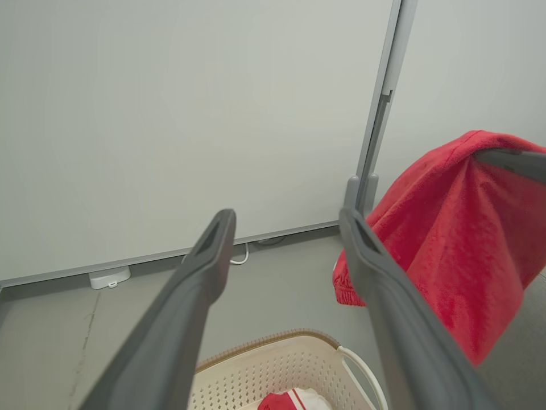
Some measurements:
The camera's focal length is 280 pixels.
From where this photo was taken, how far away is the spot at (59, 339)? Around 0.613 m.
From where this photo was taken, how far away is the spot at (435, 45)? Around 0.716 m.
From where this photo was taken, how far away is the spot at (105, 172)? Around 0.609 m.
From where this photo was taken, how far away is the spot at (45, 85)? Around 0.503 m.
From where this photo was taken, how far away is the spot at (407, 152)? Around 0.883 m.
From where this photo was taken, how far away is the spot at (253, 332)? Around 0.643 m.
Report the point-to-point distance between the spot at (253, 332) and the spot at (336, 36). About 0.716 m apart.
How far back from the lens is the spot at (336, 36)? Looks like 0.629 m.
